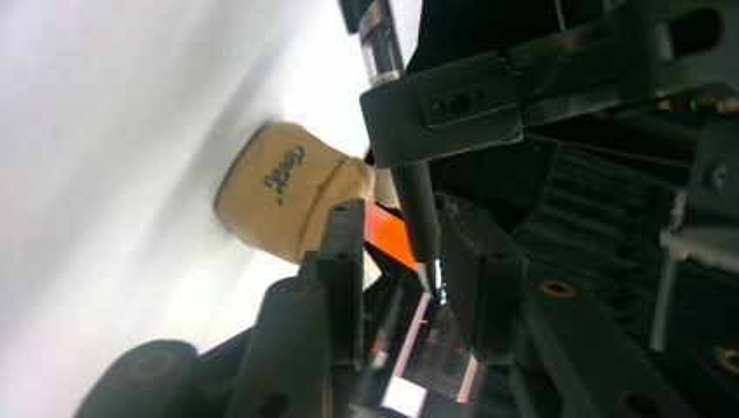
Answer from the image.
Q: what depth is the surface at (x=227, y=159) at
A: 215mm
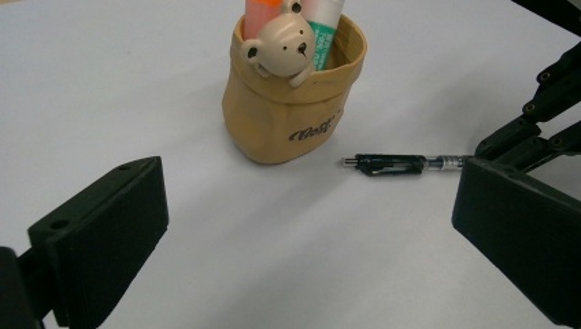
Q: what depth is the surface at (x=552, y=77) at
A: 201mm
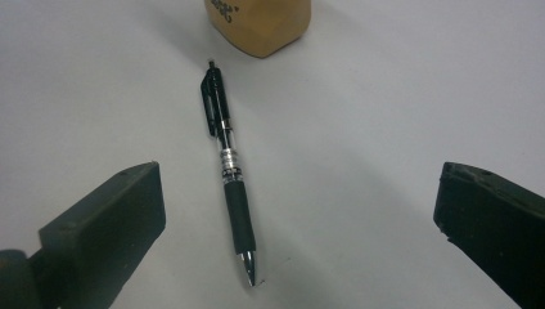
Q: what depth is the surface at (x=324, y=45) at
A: 219mm
